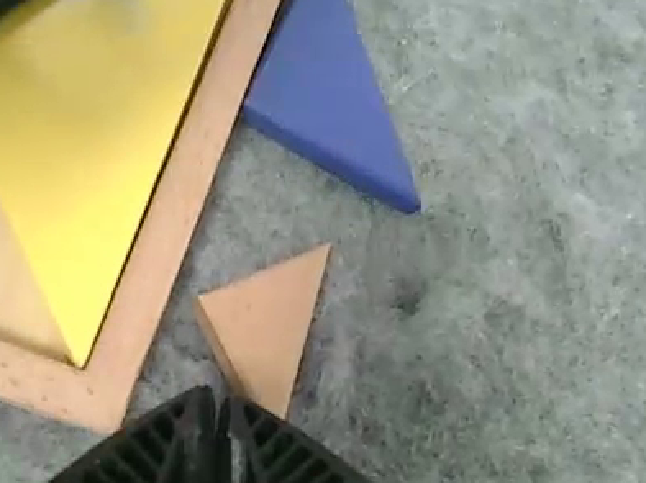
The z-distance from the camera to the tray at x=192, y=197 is 0.16 metres.
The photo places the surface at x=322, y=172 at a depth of 0.18 metres.
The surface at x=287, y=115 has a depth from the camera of 0.17 metres.
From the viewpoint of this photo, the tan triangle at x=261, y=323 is 0.15 metres away.
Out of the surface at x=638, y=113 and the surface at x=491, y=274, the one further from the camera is the surface at x=638, y=113.
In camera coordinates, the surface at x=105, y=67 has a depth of 0.15 metres.
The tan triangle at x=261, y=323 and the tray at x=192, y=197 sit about 0.03 metres from each other.
